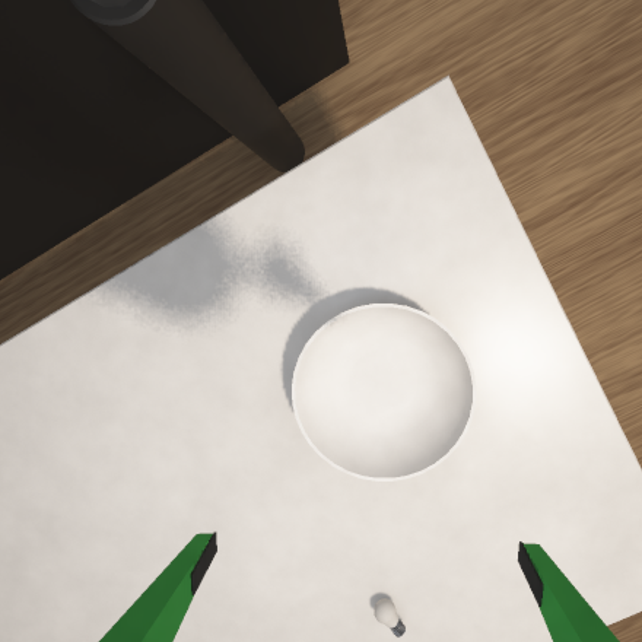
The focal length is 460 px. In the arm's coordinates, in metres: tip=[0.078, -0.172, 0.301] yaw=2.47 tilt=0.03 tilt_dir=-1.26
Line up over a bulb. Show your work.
Bulb: pixel (388, 616)
Spot straight below the gripper: (378, 367)
Error right in the picture ≈ 0.018 m
Error up in the picture ≈ -0.253 m
Picture right, in the arm's axes = (cos(yaw), sin(yaw)) = (cos(2.47), sin(2.47)) = (-0.783, 0.622)
Picture up, in the arm's axes = (-sin(yaw), cos(yaw)) = (-0.622, -0.783)
Move = error right × picture right + error up × picture up = 0.018 × (-0.783, 0.622) + (-0.253) × (-0.622, -0.783) = (0.143, 0.209) m
New position = tip + move = (0.078, -0.172) + (0.143, 0.209) = (0.221, 0.037) m
Distance to move = √(0.143² + 0.209²) = 0.253 m
Lined up to begin with (within 0.02 m)? 0.253 ≥ 0.02, so no
